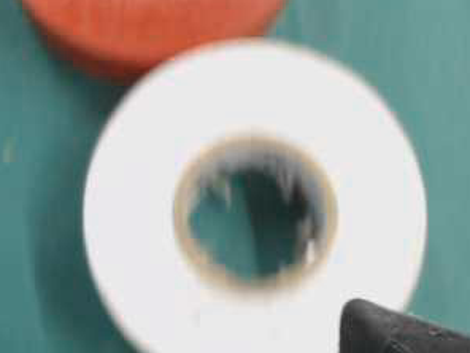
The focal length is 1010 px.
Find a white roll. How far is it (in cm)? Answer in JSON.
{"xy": [238, 105], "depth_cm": 22.5}
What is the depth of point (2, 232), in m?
0.24
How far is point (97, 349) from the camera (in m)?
0.23
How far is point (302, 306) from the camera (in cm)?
21.8
